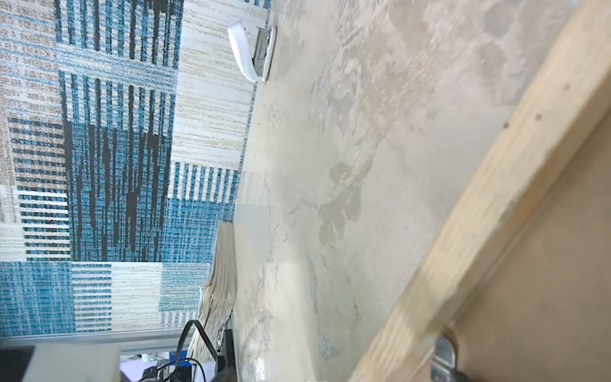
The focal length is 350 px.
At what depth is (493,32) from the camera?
0.106 meters

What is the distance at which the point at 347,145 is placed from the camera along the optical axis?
0.202 m

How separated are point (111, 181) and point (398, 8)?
572 millimetres

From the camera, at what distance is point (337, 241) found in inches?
7.98

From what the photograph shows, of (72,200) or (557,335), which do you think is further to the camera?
(72,200)

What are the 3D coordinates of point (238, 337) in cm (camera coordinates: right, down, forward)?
(-8.3, 17.7, 45.7)

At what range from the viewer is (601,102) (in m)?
0.068

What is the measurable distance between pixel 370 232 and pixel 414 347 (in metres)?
0.065

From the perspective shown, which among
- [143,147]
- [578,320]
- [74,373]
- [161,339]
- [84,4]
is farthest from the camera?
[161,339]

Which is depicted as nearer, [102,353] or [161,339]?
[102,353]

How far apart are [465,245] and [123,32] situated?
1.769ft

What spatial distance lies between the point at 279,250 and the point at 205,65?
340 millimetres

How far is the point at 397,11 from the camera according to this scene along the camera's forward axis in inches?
6.33

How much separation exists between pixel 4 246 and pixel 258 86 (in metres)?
0.501

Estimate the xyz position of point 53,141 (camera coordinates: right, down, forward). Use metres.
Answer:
(-0.365, -0.067, 0.553)

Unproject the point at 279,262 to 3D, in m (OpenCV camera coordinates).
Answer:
(-0.022, 0.060, 0.315)

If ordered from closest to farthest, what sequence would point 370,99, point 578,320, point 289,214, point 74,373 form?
1. point 578,320
2. point 74,373
3. point 370,99
4. point 289,214

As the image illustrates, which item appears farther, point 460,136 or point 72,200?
point 72,200

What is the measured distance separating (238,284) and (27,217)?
378mm

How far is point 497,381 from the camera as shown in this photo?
90 mm

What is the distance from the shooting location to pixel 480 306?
98 millimetres

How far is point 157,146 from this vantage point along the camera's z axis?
590mm

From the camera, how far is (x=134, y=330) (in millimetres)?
784
